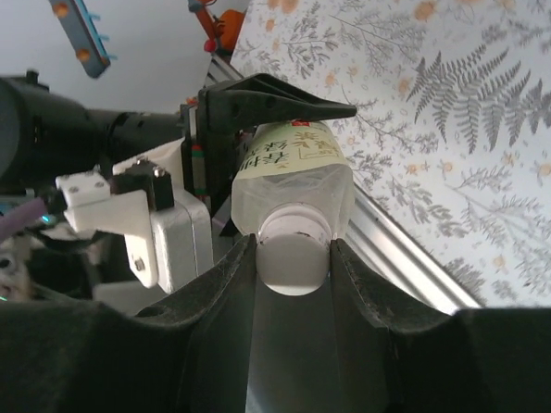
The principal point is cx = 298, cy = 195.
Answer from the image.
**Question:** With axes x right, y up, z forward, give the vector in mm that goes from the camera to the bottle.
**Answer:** [-2, 5, 165]

